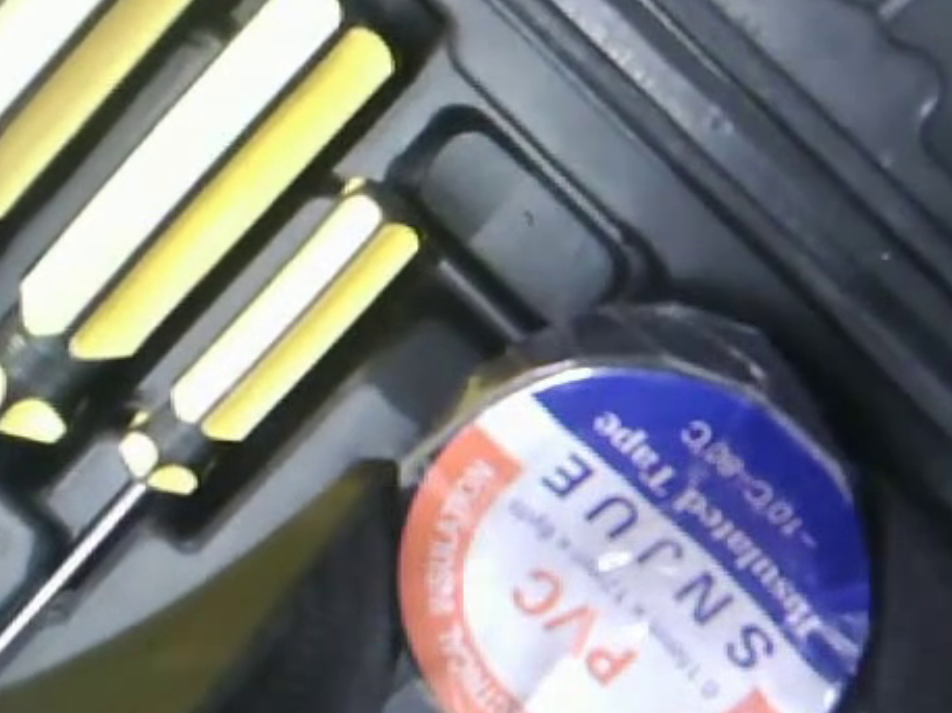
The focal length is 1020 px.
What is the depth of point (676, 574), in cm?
10.7
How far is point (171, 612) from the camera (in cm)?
8.2
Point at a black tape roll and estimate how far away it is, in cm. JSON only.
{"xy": [637, 587], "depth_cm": 10.8}
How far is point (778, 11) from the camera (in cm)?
11.9
